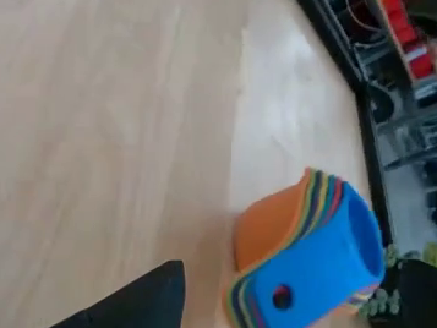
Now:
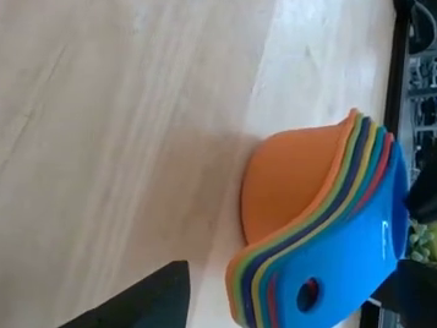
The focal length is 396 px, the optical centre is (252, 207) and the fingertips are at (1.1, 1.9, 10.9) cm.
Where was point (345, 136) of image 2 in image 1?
[303, 187]
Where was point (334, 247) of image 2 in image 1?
[297, 258]
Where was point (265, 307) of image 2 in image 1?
[251, 314]
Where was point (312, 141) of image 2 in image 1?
[280, 198]
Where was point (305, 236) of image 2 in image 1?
[273, 256]
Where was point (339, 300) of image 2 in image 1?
[312, 300]
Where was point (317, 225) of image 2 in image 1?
[281, 251]
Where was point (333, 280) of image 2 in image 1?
[303, 285]
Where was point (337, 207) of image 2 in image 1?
[302, 235]
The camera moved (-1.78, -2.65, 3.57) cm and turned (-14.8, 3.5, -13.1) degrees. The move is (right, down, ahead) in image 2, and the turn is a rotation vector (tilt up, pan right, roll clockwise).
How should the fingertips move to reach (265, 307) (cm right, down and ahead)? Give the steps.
Same point in image 1: (251, 314)
Lens distortion: small
Without the rotation = (251, 314) rotated by (14.8, -3.5, 13.1) degrees = (215, 205)
Shift in y = 205 − 307 = -102 px
Pixels from centre = 205 − 207 = -2 px
Depth = (focal length × move down − pixels from centre × move ahead) ÷ shift = (396 × (-2.65) − (-2) × 3.57) ÷ (-102) = (-1049.4 − (-7.14)) ÷ (-102) = -1042.26 ÷ (-102) = 10.2 cm
Right of the camera = (x − centre x) × depth ÷ focal length = (265 − 252) × 10.2 ÷ 396 = 0.3 cm
Down from the camera = (y − centre y) × depth ÷ focal length = (307 − 207) × 10.2 ÷ 396 = 2.6 cm
Offset = (right, down, depth) − fingertips = (0.3, 2.6, 10.2) − (1.1, 1.9, 10.9) = (-0.8, 0.7, -0.7) cm
Between the fingers? yes
